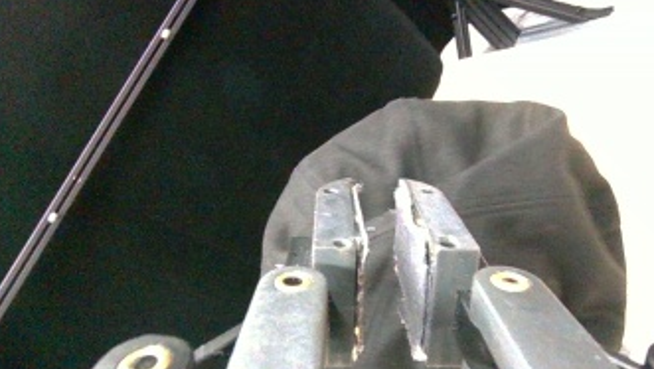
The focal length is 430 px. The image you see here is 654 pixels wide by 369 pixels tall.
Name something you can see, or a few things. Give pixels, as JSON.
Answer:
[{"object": "hat", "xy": [502, 196]}]

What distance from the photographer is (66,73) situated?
108.2 cm

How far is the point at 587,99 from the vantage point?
46.0 centimetres

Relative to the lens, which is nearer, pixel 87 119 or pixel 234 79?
pixel 87 119

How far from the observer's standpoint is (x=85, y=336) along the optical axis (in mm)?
1182

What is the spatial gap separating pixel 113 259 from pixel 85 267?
69 mm

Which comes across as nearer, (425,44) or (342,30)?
(342,30)

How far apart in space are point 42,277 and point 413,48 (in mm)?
1338

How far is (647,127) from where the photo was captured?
393mm

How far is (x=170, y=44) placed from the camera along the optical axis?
1184 millimetres

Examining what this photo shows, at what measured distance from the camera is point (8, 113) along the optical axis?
40.99 inches

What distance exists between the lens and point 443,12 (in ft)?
5.57

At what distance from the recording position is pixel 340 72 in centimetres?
141.9

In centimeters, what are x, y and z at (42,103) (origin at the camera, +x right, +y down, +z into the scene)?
(-69.8, -19.9, 106.7)

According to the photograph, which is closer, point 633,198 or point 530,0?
point 633,198

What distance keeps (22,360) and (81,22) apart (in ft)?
2.90

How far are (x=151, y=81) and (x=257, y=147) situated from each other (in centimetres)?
34.6

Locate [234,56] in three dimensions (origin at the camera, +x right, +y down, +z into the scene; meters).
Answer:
(-0.270, -0.376, 1.263)
